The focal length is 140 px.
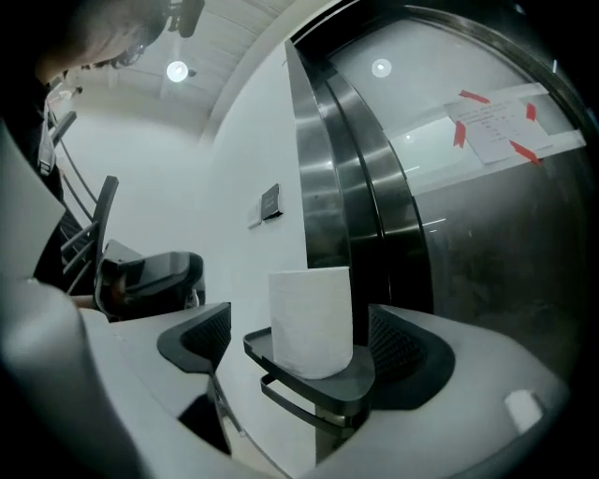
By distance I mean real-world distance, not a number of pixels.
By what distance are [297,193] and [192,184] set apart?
3391mm

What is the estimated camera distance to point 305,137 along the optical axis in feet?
0.878

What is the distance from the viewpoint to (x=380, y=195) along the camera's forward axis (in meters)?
0.351

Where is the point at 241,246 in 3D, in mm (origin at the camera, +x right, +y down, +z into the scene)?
(-226, 32, 530)

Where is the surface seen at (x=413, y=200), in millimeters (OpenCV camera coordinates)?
(289, -96, 297)

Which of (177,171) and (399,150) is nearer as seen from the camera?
(399,150)

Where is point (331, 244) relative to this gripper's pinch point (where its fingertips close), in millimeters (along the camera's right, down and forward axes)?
(53, -44, 92)

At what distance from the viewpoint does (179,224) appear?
2258mm

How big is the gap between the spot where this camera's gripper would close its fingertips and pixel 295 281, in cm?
2.2

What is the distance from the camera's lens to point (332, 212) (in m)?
0.203

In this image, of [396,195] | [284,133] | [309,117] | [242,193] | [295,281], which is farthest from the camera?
[242,193]

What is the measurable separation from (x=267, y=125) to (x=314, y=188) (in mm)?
577

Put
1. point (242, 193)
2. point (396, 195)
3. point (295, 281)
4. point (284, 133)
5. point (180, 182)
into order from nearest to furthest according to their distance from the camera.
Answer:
1. point (295, 281)
2. point (396, 195)
3. point (284, 133)
4. point (242, 193)
5. point (180, 182)

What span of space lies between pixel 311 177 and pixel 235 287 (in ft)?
1.698

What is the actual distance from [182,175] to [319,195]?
145.48 inches

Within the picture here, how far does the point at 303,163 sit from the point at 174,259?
0.262 metres

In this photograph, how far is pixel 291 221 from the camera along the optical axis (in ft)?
1.124

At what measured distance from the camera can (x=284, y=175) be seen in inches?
15.33

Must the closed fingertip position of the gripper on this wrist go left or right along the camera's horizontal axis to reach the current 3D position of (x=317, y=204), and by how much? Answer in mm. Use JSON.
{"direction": "right", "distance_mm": 36}

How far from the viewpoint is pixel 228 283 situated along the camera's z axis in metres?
0.595

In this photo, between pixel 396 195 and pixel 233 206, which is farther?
pixel 233 206

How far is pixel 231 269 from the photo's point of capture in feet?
1.918

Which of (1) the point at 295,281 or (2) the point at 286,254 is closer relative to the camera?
(1) the point at 295,281

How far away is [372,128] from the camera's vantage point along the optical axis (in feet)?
1.223

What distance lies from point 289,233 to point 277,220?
0.068 metres

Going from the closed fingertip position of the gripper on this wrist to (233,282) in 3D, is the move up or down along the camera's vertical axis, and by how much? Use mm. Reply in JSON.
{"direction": "down", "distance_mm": 133}

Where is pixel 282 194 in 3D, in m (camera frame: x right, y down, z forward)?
(-0.049, -0.124, 0.382)
